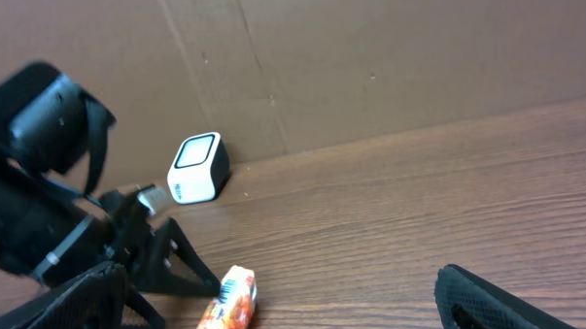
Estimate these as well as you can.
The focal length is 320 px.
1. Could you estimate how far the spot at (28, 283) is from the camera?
48.8 centimeters from the camera.
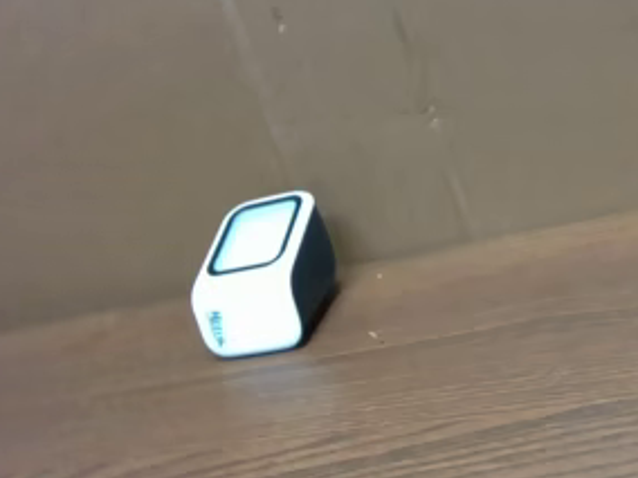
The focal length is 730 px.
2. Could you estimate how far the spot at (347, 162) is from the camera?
66.6 centimeters from the camera.
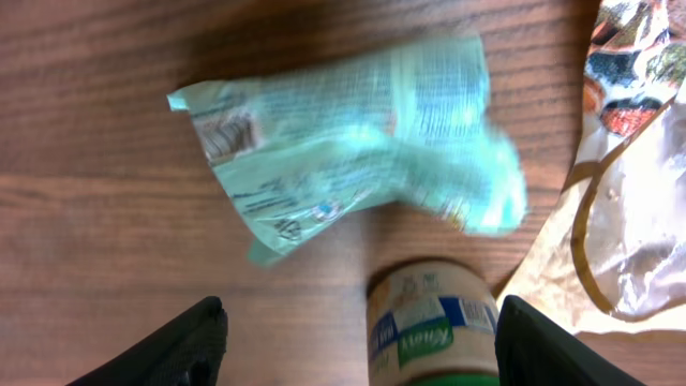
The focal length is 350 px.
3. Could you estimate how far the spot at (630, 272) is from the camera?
14.4 centimeters from the camera.
